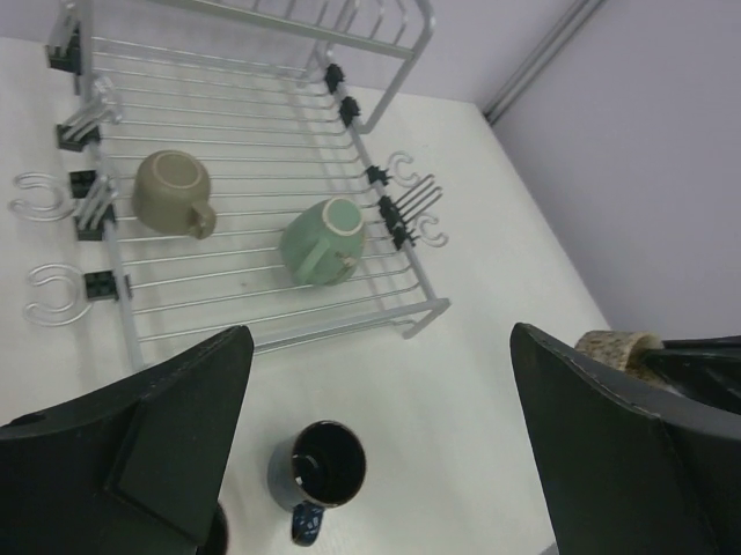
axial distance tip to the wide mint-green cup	220 mm
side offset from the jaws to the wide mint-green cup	54 mm left
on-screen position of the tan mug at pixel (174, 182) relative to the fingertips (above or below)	above
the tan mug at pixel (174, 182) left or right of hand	left
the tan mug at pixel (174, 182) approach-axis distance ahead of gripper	225 mm
